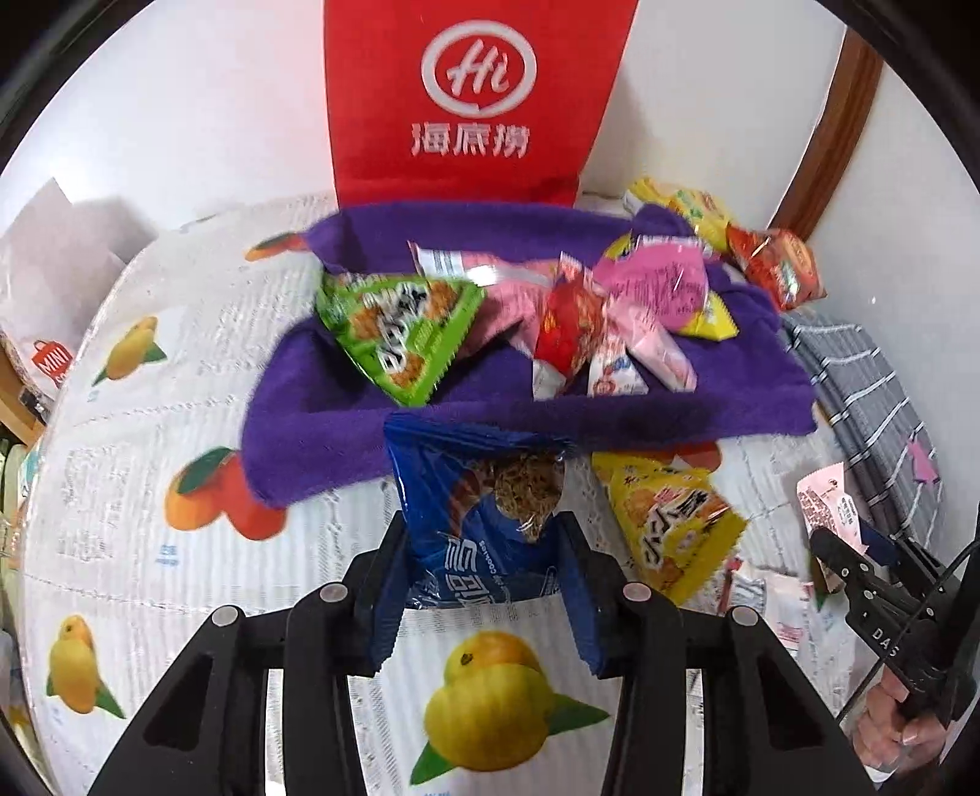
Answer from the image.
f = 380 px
> to bring the blue snack packet at 483,526 to the red paper bag at 471,103, closer to camera or farther from camera? Answer in JSON.
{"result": "farther"}
> in this photo, which way does the red paper bag at 471,103 have to slide to end up at the yellow packet at 667,526: right or left? Answer in JSON.
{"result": "right"}
> Given a 2 cm finger opening, is the blue snack packet at 483,526 too wide? Answer in JSON.
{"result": true}
> Relative to the green packet at 399,330, where is the yellow packet at 667,526 along the camera's left/right, up/down and forward/back axes? Give it in centimetres. Count right and up and forward as positive. Answer in JSON.
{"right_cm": 11.3, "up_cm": -8.5, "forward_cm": -3.7}
